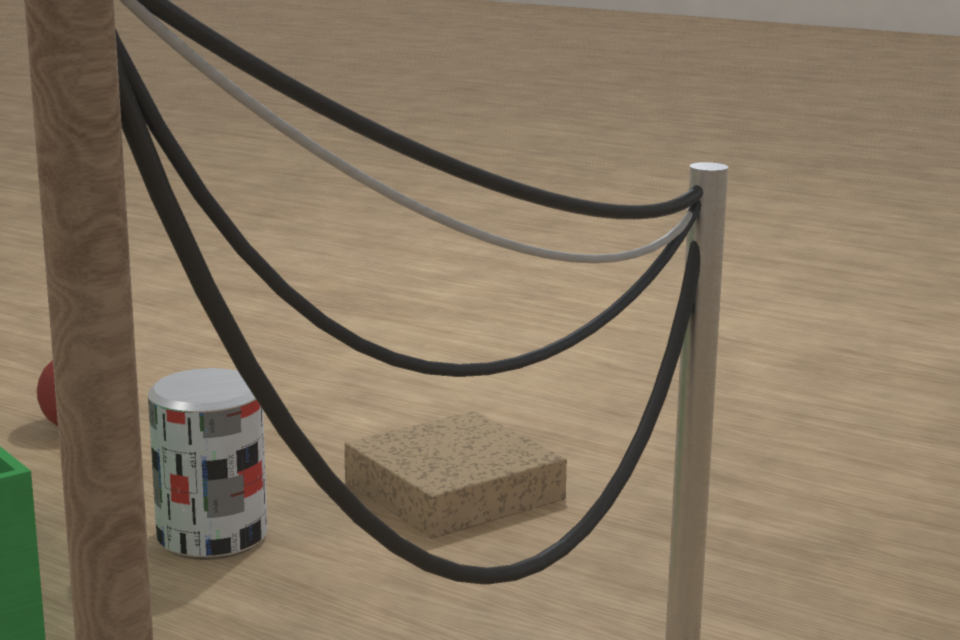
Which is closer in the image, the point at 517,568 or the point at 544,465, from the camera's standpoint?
the point at 517,568

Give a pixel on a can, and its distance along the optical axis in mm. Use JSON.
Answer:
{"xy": [207, 464], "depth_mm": 978}

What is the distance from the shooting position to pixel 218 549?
997mm

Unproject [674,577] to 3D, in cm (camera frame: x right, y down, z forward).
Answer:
(9.7, 12.8, 76.1)

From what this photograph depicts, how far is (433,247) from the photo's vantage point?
1763 millimetres

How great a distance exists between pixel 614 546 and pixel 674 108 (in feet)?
5.73

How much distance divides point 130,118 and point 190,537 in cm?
57.6

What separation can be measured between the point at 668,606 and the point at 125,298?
15.62 inches

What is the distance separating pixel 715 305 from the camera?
71.7 centimetres

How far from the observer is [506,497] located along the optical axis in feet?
3.49

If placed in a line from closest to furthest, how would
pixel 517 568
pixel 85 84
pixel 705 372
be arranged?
pixel 85 84, pixel 517 568, pixel 705 372

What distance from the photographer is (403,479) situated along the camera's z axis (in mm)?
1052

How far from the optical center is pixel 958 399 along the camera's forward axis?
1302 millimetres

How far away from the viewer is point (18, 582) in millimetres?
851

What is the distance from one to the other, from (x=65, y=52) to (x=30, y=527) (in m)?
0.47

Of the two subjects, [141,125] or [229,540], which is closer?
[141,125]

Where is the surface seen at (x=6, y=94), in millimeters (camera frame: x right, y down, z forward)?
(-851, -405, 2748)

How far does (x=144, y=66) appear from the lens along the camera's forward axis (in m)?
3.09
